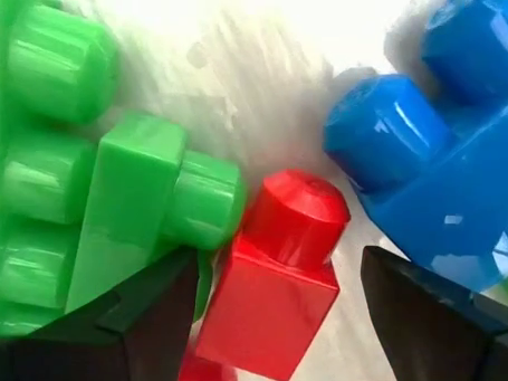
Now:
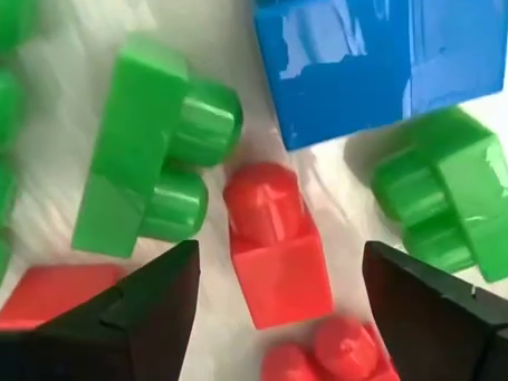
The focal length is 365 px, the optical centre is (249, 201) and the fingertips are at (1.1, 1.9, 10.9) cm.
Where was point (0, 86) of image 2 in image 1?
[79, 157]
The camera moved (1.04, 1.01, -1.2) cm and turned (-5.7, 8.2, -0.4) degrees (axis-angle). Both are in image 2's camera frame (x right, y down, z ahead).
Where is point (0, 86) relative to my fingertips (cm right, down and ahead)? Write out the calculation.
In image 1: (79, 157)
Lens distortion: small
With the camera's turn undone = (79, 157) rotated by (5.7, -8.2, 0.4) degrees = (7, 113)
Parallax in y = 113 − 86 = 27 px
Pixels from centre = 113 − 201 = -88 px
Depth = (focal length × move down − pixels from centre × move ahead) / parallax = (365 × 1.01 − (-88) × (-1.2)) / 27 = (368.65 − 105.6) / 27 = 263.05 / 27 = 9.7 cm
Right of the camera = (x − centre x) × depth / focal length = (0 − 249) × 9.7 / 365 = -6.6 cm
Down from the camera = (y − centre y) × depth / focal length = (86 − 201) × 9.7 / 365 = -3.1 cm
From the fingertips = (right, down, depth) − fingertips = (-6.6, -3.1, 9.7) − (1.1, 1.9, 10.9) = (-7.7, -5.0, -1.2) cm
Between the fingers? no
